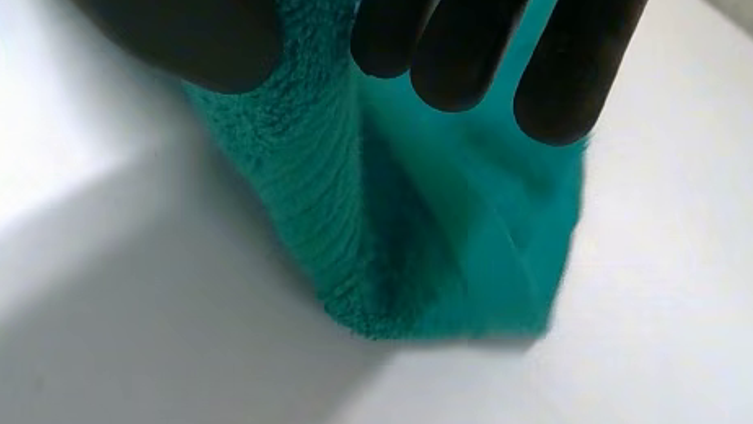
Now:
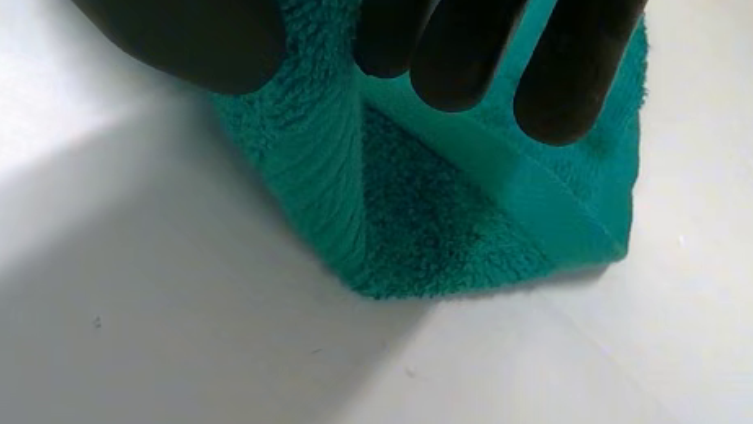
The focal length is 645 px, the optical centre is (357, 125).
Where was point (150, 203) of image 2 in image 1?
[131, 249]
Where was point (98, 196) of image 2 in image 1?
[81, 244]
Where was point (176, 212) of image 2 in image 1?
[156, 258]
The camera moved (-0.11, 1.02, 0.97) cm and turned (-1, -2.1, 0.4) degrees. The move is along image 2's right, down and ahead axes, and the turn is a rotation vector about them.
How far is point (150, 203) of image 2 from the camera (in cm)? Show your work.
In image 1: (131, 249)
Lens distortion: small
With the camera's turn undone = (131, 249) rotated by (1, 2.1, -0.4) degrees = (159, 237)
Shift in y = 237 - 203 = 34 px
Pixels from centre = 237 - 125 = 112 px
Depth = (focal length * move down - pixels from centre * move ahead) / shift = (645 * 1.02 - 112 * 0.97) / 34 = (657.9 - 108.64) / 34 = 549.26 / 34 = 16.2 cm
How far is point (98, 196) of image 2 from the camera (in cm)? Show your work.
In image 1: (81, 244)
Lens distortion: small
With the camera's turn undone = (81, 244) rotated by (1, 2.1, -0.4) degrees = (110, 233)
Shift in y = 233 - 196 = 37 px
Pixels from centre = 233 - 125 = 108 px
Depth = (focal length * move down - pixels from centre * move ahead) / shift = (645 * 1.02 - 108 * 0.97) / 37 = (657.9 - 104.76) / 37 = 553.14 / 37 = 14.9 cm
